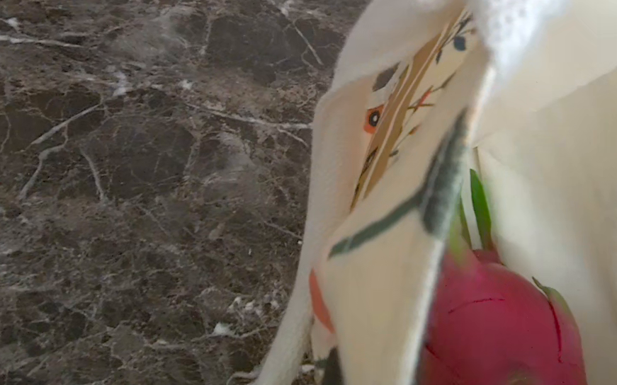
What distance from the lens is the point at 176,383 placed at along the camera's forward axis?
291 mm

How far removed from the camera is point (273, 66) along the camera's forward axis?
0.379m

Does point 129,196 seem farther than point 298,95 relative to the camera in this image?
No

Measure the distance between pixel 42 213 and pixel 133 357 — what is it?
0.320 ft

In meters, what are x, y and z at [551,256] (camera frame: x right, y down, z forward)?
(0.150, 0.036, 0.287)

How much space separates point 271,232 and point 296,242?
1.8 cm

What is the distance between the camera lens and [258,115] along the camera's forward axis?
361mm

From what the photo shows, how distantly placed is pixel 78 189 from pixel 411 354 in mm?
297

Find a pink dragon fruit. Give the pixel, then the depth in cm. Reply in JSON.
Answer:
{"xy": [507, 375], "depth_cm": 23.6}

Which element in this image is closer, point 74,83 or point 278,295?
point 278,295

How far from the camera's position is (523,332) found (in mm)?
245

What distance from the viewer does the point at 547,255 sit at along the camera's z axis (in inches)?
11.37

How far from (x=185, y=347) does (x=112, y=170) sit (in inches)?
4.51

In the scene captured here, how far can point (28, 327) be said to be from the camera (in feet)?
0.947

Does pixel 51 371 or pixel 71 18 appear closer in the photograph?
pixel 51 371

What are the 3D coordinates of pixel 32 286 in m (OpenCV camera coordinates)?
(-0.150, 0.045, 0.296)

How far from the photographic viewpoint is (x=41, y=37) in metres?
0.351

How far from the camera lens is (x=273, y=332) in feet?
1.014
